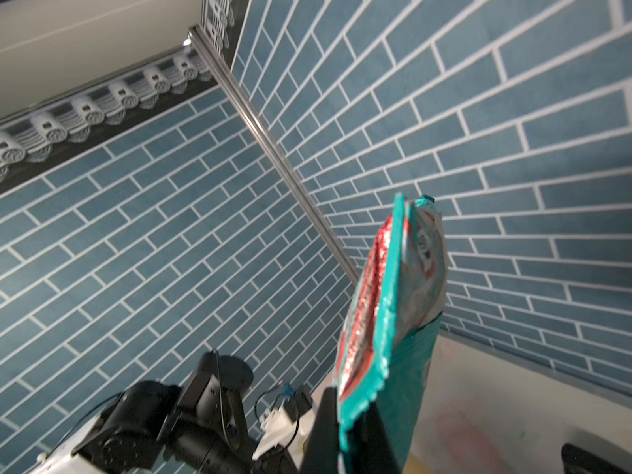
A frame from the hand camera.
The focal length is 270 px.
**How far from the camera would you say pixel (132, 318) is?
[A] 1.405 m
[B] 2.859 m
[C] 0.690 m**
C

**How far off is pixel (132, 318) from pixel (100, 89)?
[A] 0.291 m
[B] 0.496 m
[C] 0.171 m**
B

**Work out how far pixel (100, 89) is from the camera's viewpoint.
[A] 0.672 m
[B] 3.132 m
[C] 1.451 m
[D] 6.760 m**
A

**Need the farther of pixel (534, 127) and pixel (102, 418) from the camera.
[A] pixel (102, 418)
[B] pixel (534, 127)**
A

